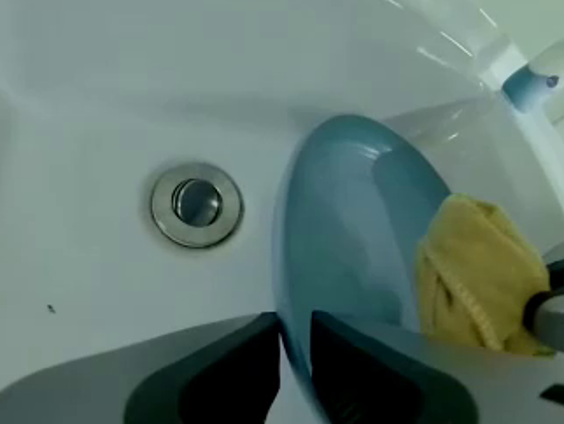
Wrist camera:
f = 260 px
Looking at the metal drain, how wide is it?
6.2 cm
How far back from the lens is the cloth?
11.2 cm
